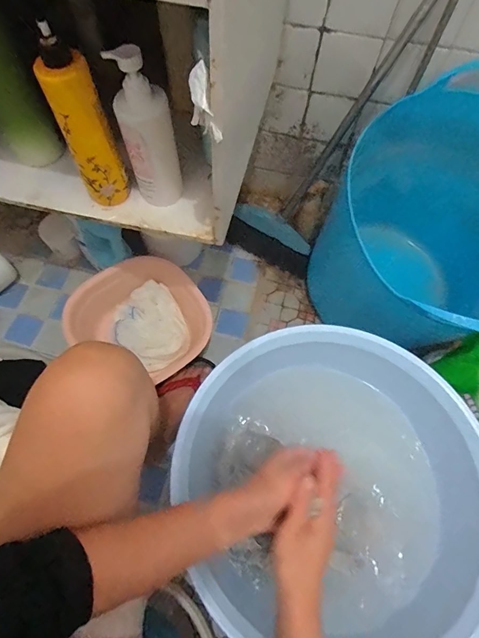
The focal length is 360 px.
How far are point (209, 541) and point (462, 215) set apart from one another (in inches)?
31.11

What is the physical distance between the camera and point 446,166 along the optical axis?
2.536 feet

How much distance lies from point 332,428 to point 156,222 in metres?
0.426

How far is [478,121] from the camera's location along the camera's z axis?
28.23 inches

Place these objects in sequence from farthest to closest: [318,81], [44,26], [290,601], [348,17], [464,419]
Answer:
[318,81] > [348,17] > [464,419] > [44,26] > [290,601]

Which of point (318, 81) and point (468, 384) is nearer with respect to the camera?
point (468, 384)

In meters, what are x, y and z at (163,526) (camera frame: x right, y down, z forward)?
(-0.073, 0.199, 0.345)

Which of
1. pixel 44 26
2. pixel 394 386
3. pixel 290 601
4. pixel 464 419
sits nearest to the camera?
pixel 290 601

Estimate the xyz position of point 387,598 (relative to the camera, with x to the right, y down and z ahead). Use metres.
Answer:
(0.180, 0.342, 0.451)

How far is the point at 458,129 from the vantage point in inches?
29.01

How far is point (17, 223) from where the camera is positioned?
930mm

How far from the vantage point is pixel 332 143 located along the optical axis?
28.50 inches

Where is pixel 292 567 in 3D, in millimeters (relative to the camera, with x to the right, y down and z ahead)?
(49, 235, 344)

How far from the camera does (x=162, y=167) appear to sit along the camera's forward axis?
1.687ft

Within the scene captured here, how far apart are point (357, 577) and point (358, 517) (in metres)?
0.073

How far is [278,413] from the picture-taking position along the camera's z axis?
611 mm

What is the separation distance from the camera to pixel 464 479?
0.468m

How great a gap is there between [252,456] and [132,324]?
42.8cm

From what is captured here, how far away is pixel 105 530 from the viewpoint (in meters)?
0.333

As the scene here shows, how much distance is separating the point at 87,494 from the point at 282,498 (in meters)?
0.192

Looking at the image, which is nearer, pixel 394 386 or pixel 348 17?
pixel 394 386

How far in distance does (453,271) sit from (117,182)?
2.324 feet

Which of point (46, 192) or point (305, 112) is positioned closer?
point (46, 192)
